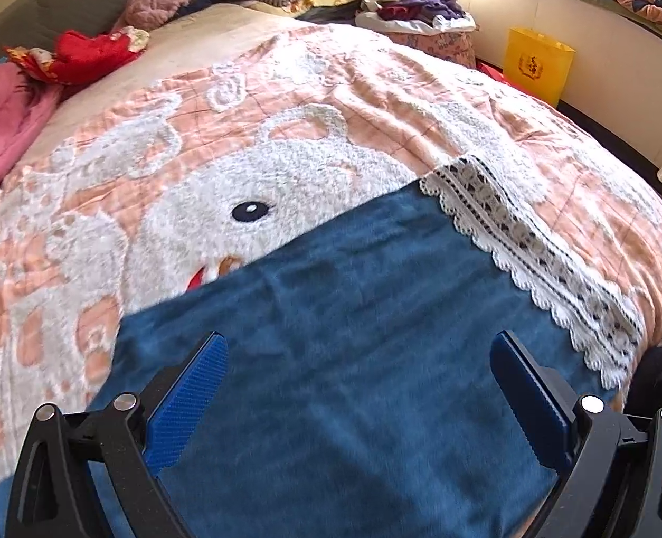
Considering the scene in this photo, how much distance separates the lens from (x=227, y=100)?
0.368m

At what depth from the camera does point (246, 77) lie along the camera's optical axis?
41.0 centimetres

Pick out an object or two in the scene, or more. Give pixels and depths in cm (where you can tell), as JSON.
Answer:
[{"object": "pink-and-white bedspread", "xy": [336, 88], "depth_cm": 36.0}, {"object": "white lace hem", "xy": [531, 257]}, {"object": "yellow bag", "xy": [537, 63], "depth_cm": 98.8}]

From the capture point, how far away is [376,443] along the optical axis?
14.5cm

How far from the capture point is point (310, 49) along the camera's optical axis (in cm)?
47.1

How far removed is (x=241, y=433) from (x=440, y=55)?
4.787 feet

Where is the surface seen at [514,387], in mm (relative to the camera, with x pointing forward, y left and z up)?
(83, -54, -37)

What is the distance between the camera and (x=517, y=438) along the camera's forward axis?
0.139m

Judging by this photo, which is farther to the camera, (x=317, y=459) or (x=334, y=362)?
(x=334, y=362)

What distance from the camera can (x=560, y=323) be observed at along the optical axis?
16.5 centimetres

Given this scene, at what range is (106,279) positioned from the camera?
0.720ft

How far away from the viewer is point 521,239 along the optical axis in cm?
19.9

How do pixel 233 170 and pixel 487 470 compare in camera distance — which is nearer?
pixel 487 470

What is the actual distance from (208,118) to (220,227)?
193mm

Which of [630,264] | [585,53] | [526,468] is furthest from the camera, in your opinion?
[585,53]

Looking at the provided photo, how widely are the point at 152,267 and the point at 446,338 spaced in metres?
0.211

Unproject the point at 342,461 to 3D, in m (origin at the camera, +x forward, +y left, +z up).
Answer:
(0.140, -0.004, -0.095)

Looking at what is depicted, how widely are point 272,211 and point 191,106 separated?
249mm
